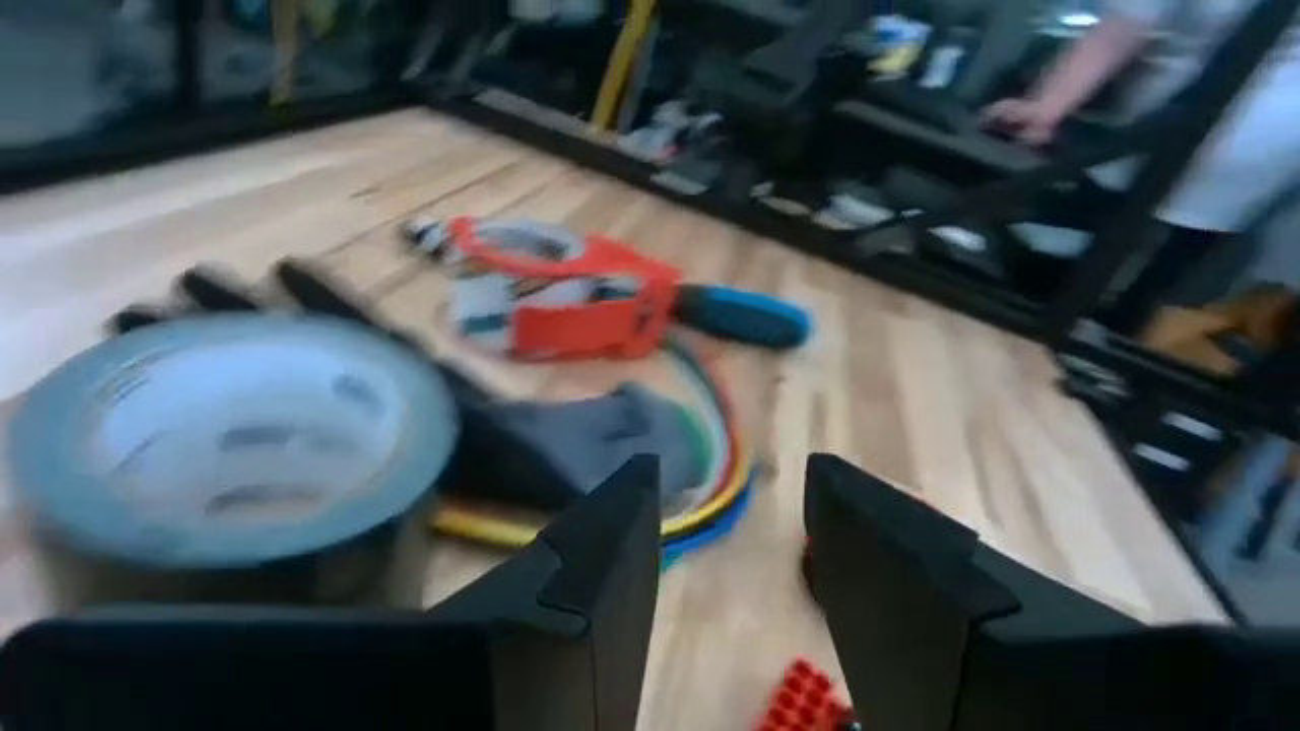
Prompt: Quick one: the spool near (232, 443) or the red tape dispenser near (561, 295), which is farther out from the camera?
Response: the red tape dispenser

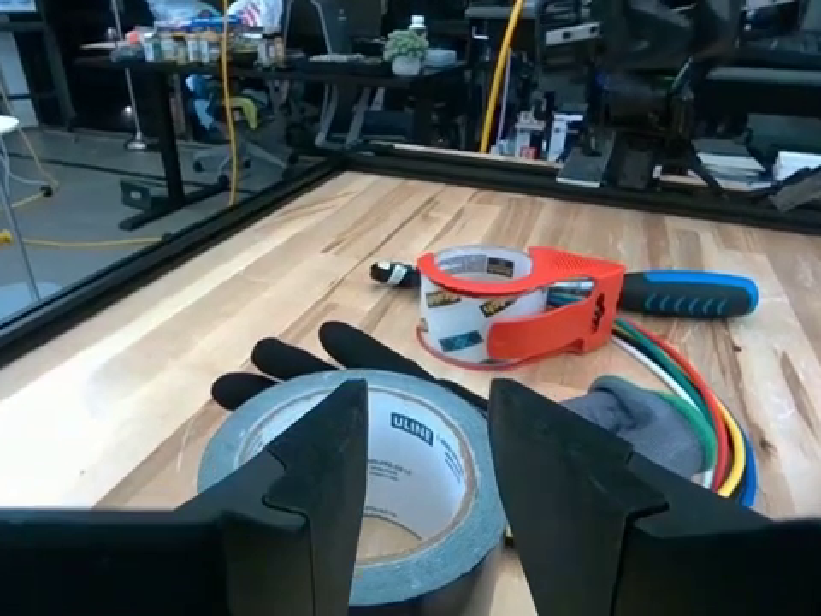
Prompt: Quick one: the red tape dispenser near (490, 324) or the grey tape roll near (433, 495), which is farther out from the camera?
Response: the red tape dispenser

